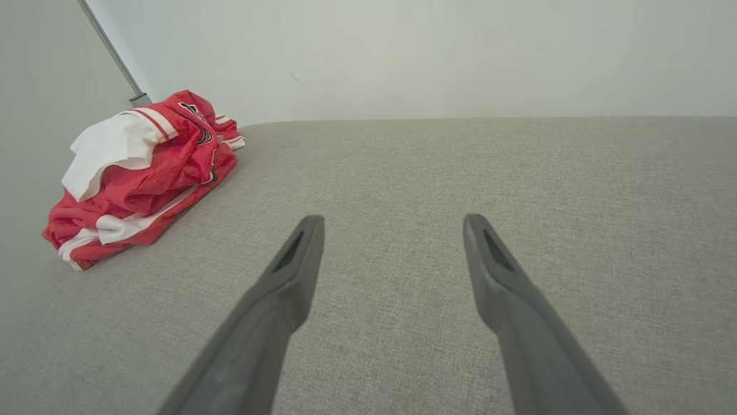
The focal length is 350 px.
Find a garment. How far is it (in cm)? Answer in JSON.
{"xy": [142, 173], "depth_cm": 33.6}
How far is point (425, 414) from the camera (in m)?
0.169
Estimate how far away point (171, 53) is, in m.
0.794
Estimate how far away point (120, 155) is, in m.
0.332
